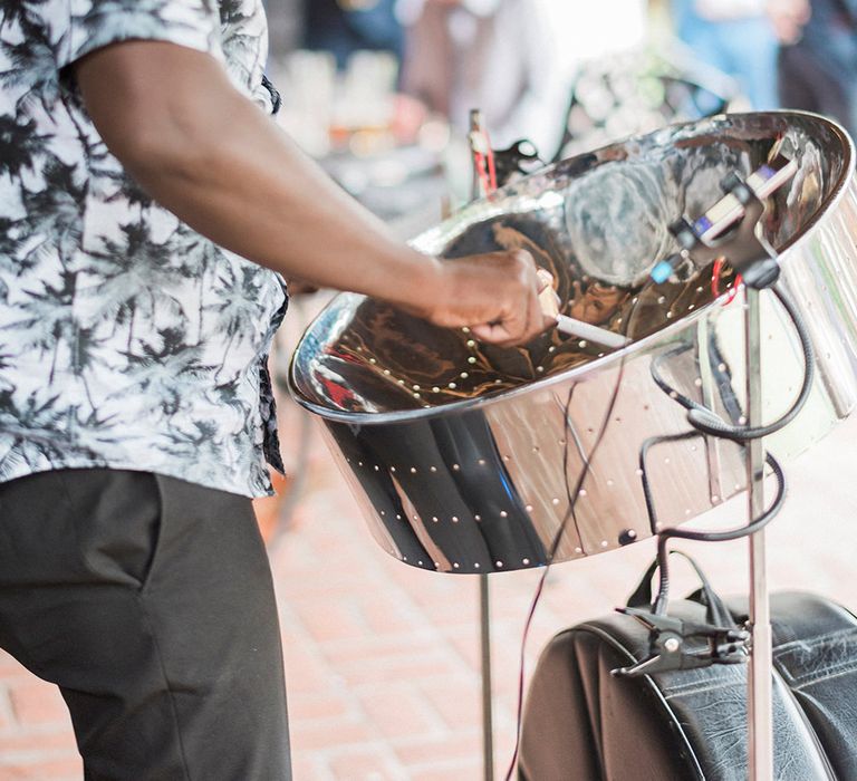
Please tell me the depth of the cable clip at (x=684, y=644) as seen from the camera.
A) 1.77 m
B) 3.25 m
Answer: A) 1.77 m
Please tell me the depth of the drumstick at (x=570, y=321) as seen from the camera.
A) 2.50 m
B) 1.74 m
Answer: B) 1.74 m
Please tell me the depth of the drum rim at (x=613, y=355) as seen from the camera.
A) 1.57 m
B) 1.01 m
Answer: A) 1.57 m
Please tell me the depth of the microphone on drum at (x=730, y=218) as seen from the camera.
A) 1.52 m
B) 2.63 m
Answer: A) 1.52 m
Please tell me the depth of the surface at (x=400, y=356) as seen from the camera.
A) 0.42 m
B) 2.02 m
C) 0.70 m
D) 1.19 m
Answer: B) 2.02 m
Please tell me the depth of the surface at (x=824, y=415) as seen from the camera.
A) 1.66 m
B) 1.05 m
Answer: A) 1.66 m
Camera-to-surface at (x=840, y=386) range?
A) 0.86 m
B) 1.66 m
Answer: B) 1.66 m
Tell me how far it is between the microphone on drum at (x=730, y=218) and the drumstick at (x=570, y=321).
A) 0.26 m
B) 0.54 m
C) 1.11 m
D) 0.12 m
Answer: A) 0.26 m
